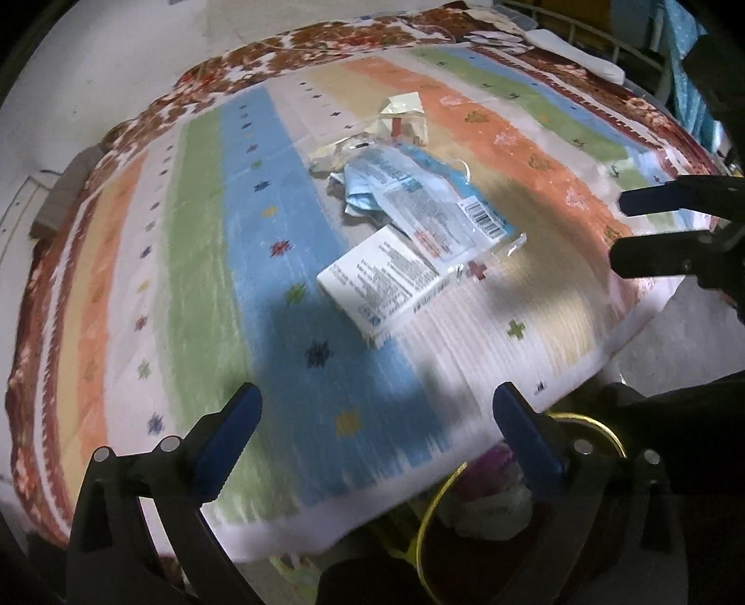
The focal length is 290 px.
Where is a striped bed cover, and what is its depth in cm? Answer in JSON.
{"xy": [195, 260], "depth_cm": 27.6}
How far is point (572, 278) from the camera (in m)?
0.219
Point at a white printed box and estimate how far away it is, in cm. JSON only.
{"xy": [382, 284], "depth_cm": 20.6}
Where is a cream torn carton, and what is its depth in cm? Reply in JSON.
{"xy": [405, 114], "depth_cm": 26.9}
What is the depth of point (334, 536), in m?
0.175
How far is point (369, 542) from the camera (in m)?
0.348
